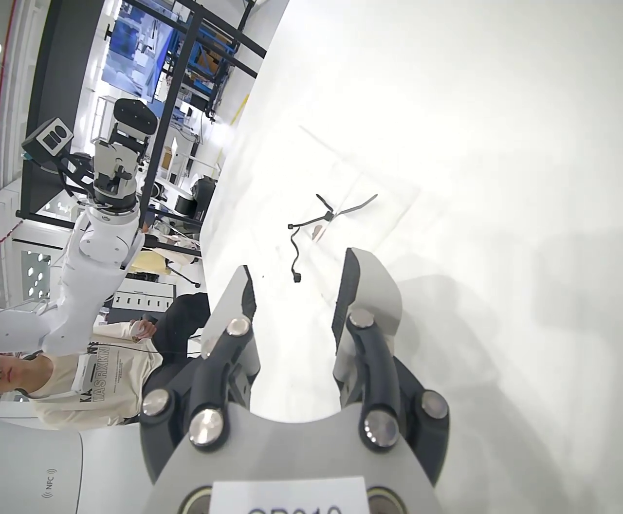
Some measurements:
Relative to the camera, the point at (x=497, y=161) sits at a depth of 4.1 inches.
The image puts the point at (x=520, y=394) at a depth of 3.4 inches.
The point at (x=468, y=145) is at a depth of 4.5 inches.
